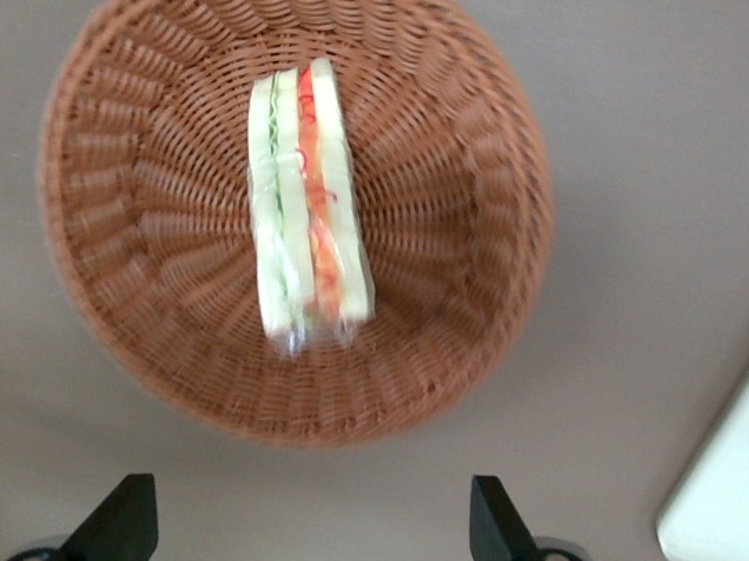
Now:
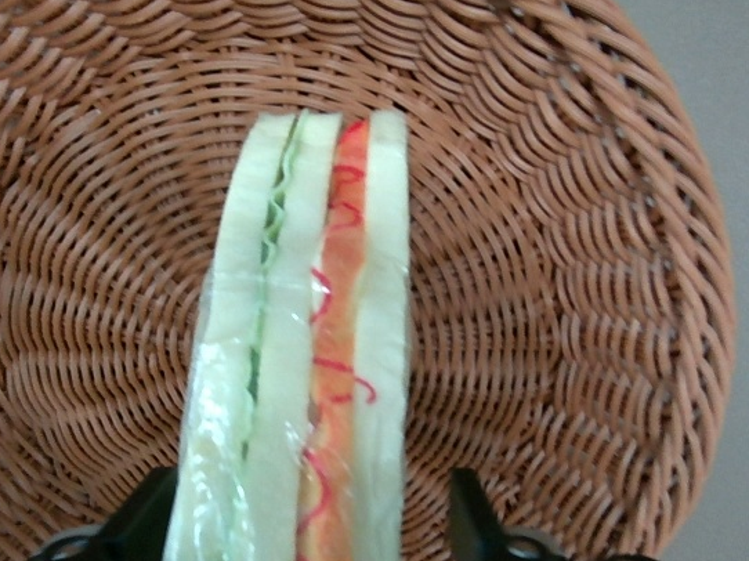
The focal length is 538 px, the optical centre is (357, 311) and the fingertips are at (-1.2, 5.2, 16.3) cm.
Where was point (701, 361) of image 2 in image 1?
[519, 143]
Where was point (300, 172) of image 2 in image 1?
[281, 104]
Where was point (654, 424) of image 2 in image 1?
[513, 190]
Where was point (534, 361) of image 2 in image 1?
[456, 183]
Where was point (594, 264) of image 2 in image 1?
[464, 111]
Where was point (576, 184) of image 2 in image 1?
[436, 67]
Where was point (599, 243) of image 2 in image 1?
[461, 98]
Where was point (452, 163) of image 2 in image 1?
[370, 76]
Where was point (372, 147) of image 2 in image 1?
[314, 80]
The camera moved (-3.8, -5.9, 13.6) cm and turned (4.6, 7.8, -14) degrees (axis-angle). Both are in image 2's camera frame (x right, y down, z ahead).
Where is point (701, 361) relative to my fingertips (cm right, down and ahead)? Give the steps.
In image 1: (519, 143)
Lens distortion: small
Without the rotation = (519, 143) rotated by (-4.6, -7.8, 14) degrees = (469, 227)
Parallax in x = 469 - 701 = -232 px
Pixels from centre = 469 - 357 = 112 px
Depth = (focal length * move right - pixels from centre * move ahead) / parallax = (538 * (-3.8) - 112 * 13.6) / (-232) = (-2044.4 - 1523.2) / (-232) = -3567.6 / (-232) = 15.4 cm
Right of the camera = (x - centre x) * depth / focal length = (701 - 357) * 15.4 / 538 = 9.8 cm
Down from the camera = (y - centre y) * depth / focal length = (361 - 311) * 15.4 / 538 = 1.4 cm
From the fingertips = (right, down, depth) - fingertips = (9.8, 1.4, 15.4) - (-1.2, 5.2, 16.3) = (11.0, -3.8, -0.9) cm
Between the fingers? no
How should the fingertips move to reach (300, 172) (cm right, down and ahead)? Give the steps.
In image 1: (281, 104)
Lens distortion: small
Without the rotation = (281, 104) rotated by (-4.6, -7.8, 14) degrees = (256, 127)
Parallax in y = 127 - 172 = -45 px
Pixels from centre = 127 - 311 = -184 px
Depth = (focal length * move down - pixels from centre * move ahead) / parallax = (538 * (-5.9) - (-184) * 13.6) / (-45) = (-3174.2 - (-2502.4)) / (-45) = -671.8 / (-45) = 14.9 cm
Right of the camera = (x - centre x) * depth / focal length = (300 - 357) * 14.9 / 538 = -1.6 cm
Down from the camera = (y - centre y) * depth / focal length = (172 - 311) * 14.9 / 538 = -3.8 cm
From the fingertips = (right, down, depth) - fingertips = (-1.6, -3.8, 14.9) - (-1.2, 5.2, 16.3) = (-0.4, -9.0, -1.4) cm
Between the fingers? no
